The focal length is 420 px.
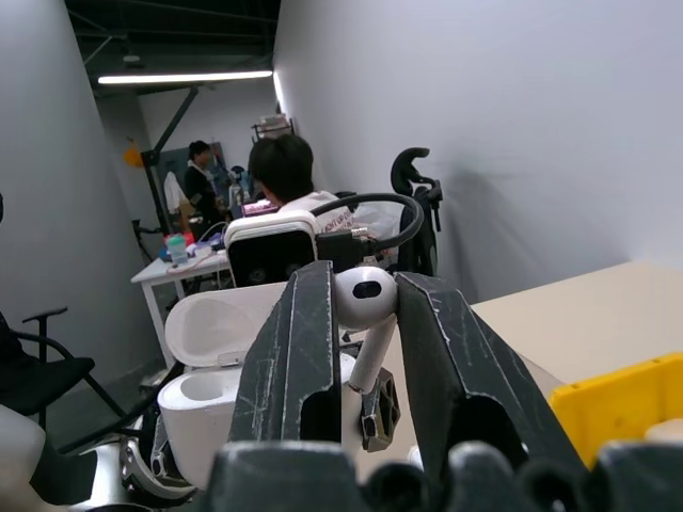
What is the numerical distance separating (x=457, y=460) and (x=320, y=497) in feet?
0.058

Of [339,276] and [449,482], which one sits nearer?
[449,482]

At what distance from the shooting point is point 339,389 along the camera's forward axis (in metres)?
0.062

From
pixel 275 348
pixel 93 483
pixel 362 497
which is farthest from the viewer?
pixel 93 483

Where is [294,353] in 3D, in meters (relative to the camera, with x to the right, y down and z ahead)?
(-0.006, 0.015, 0.064)

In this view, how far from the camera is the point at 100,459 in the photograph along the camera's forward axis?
0.965ft

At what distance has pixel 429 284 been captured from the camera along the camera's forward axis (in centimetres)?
8.5

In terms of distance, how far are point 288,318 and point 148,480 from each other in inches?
11.06

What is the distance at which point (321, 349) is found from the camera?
0.212 feet

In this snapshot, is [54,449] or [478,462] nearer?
[478,462]

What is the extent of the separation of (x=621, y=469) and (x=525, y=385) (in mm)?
18

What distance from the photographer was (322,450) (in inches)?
1.83

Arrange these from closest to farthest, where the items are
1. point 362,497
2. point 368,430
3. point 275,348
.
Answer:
point 362,497
point 275,348
point 368,430

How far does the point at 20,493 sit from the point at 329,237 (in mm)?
244

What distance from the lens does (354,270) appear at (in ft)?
0.336

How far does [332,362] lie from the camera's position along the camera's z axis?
2.48 inches

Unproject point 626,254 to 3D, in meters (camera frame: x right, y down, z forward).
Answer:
(0.570, -0.001, 0.821)

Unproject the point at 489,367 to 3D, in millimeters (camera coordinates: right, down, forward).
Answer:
(23, 17, 64)

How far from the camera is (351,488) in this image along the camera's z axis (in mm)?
44

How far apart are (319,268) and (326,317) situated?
20 mm

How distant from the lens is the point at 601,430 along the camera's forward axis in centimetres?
35.9
